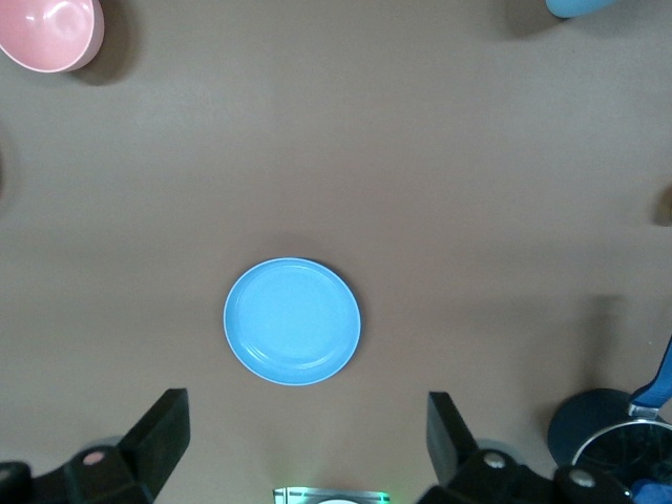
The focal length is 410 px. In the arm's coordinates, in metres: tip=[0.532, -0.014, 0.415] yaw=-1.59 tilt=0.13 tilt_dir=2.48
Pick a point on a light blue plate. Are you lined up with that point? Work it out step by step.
Light blue plate: at (292, 322)
Going straight down, the gripper lands at: (350, 231)
Offset right in the picture ≈ -0.087 m
Offset up in the picture ≈ -0.136 m
Picture right, in the arm's axes = (cos(yaw), sin(yaw)) = (cos(-1.59), sin(-1.59)) = (-0.019, -1.000)
Picture up, in the arm's axes = (-sin(yaw), cos(yaw)) = (1.000, -0.019)
Move = offset right × picture right + offset up × picture up = -0.087 × (-0.019, -1.000) + (-0.136) × (1.000, -0.019) = (-0.134, 0.090) m
Target = tip + move = (0.532, -0.014) + (-0.134, 0.090) = (0.398, 0.076) m
Length of the move = √((-0.134)² + 0.090²) = 0.161 m
Lined up (within 0.02 m)? 0.161 ≥ 0.02, so no
